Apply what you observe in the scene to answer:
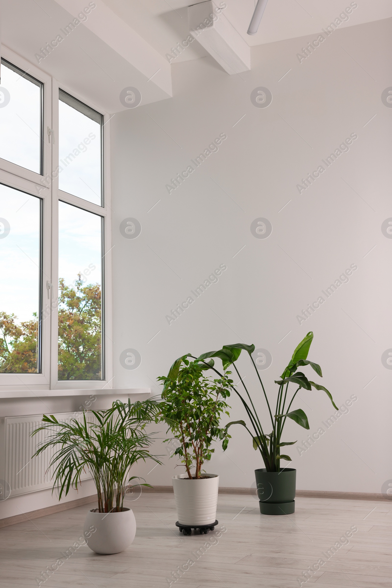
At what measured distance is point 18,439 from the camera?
11.1 feet

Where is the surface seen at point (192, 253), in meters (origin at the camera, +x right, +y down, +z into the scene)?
(-0.03, -0.35, 4.60)

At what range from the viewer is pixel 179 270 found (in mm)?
4637

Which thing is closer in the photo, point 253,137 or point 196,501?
point 196,501

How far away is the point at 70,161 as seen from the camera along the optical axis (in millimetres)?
4523

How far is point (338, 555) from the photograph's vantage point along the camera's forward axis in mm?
2543

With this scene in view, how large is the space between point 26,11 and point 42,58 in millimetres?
546

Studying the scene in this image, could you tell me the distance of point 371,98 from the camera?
13.7 ft

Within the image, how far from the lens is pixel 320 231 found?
4.22 metres

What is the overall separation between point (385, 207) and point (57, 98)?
274cm

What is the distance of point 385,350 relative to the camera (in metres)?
3.96

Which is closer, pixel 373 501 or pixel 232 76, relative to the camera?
pixel 373 501

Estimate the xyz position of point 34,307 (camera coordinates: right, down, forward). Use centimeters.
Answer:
(-119, 10, 394)

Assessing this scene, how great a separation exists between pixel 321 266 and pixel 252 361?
3.17 feet

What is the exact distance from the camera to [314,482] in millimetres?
4012

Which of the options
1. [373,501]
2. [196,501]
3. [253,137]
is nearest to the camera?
[196,501]

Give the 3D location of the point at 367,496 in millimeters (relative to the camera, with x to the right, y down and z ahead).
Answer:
(1233, 1460, 3852)

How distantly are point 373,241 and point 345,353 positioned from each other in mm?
884

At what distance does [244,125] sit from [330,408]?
2.43 m

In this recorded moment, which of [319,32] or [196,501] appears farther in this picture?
[319,32]

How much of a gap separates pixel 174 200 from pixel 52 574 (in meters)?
3.18

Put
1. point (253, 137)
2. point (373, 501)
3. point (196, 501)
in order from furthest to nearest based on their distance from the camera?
point (253, 137) > point (373, 501) > point (196, 501)

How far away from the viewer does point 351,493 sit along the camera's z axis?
3900 millimetres
